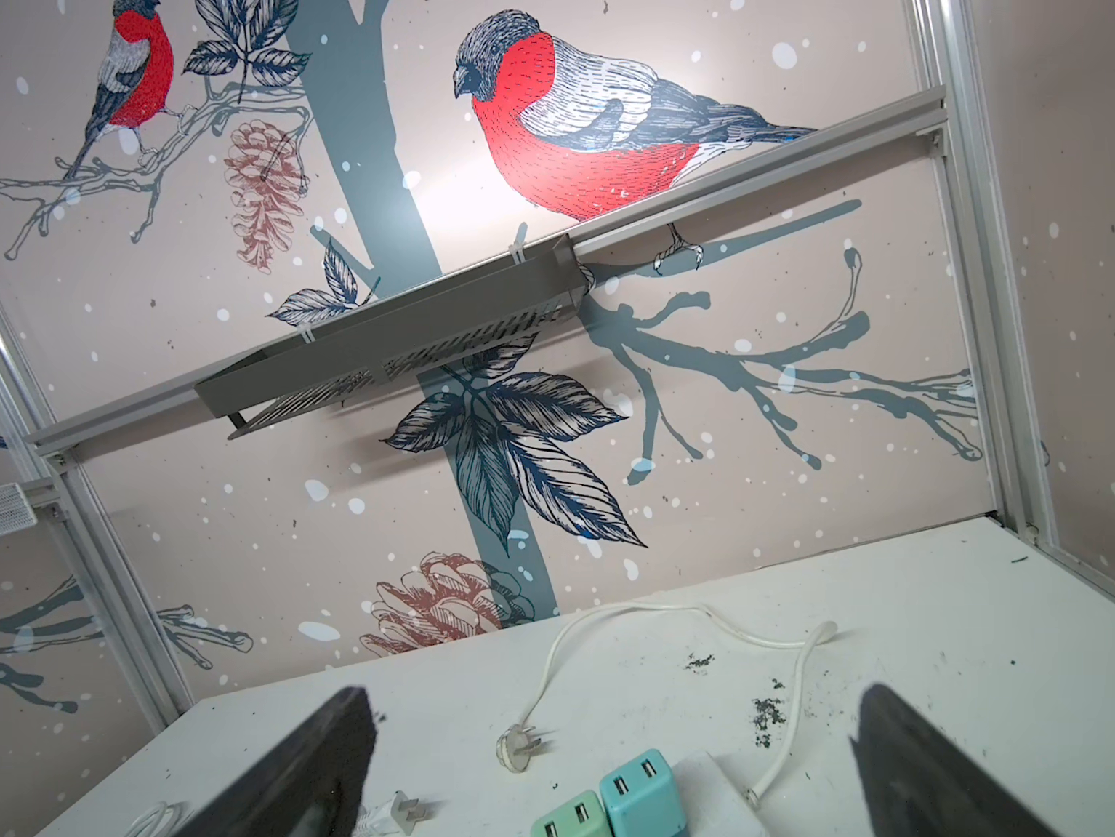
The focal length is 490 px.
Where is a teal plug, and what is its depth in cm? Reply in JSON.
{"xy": [642, 804], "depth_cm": 27.0}
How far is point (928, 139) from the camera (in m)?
0.509
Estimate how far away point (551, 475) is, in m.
0.648
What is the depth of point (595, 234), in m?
0.541
